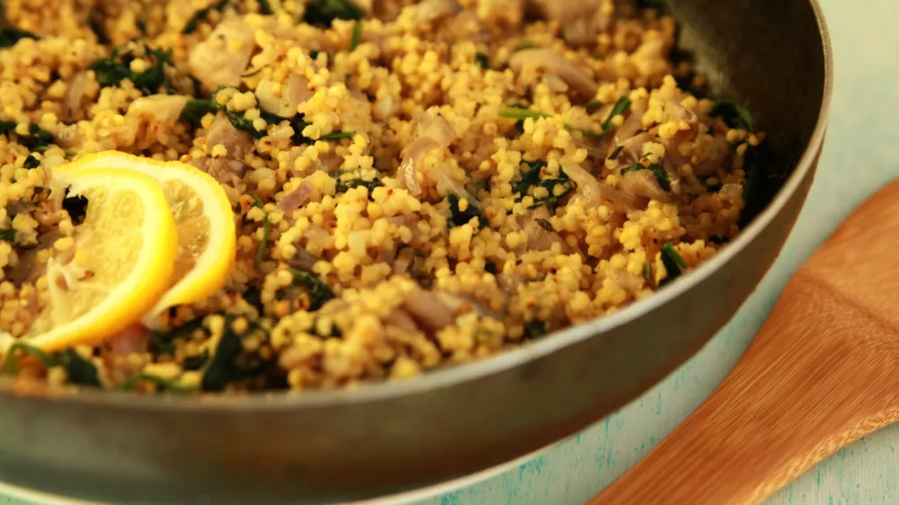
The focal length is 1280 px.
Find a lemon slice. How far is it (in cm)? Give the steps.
Position in the image: (108, 261)
Endpoints: (66, 347), (146, 176)
Size in pixels = sqrt((146 - 66)**2 + (347 - 176)**2) = 189 px
Physical size ~ 5.2 cm
Distance = focal length * physical size / size in pixels = 1280 * 5.2 / 189 = 35.2 cm
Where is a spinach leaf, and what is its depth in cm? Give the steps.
Position in the image: (124, 71)
Endpoints: (91, 69), (173, 66)
Size in pixels = sqrt((173 - 91)**2 + (69 - 66)**2) = 82 px
Physical size ~ 2.7 cm
Distance = focal length * physical size / size in pixels = 1280 * 2.7 / 82 = 42.1 cm
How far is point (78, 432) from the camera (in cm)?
30.1
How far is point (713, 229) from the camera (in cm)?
39.2
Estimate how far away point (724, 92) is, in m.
0.439
